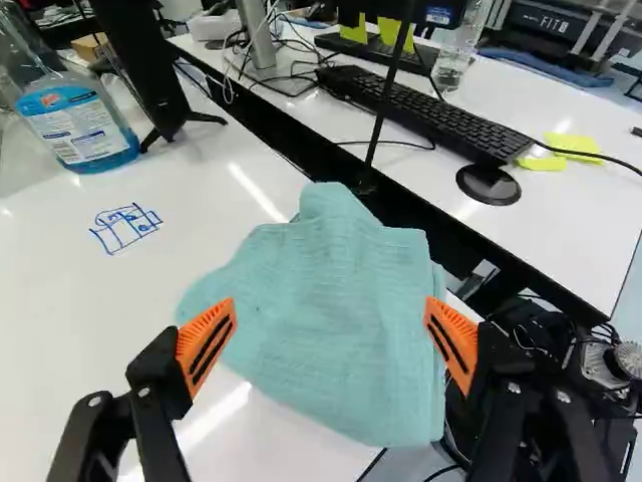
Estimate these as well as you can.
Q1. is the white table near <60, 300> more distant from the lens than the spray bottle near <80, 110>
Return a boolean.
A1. False

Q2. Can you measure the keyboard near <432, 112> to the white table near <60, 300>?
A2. I get 572 mm.

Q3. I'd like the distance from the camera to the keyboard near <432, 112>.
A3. Approximately 414 mm.

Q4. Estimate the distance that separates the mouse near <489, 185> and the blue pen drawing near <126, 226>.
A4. Roughly 499 mm in a straight line.

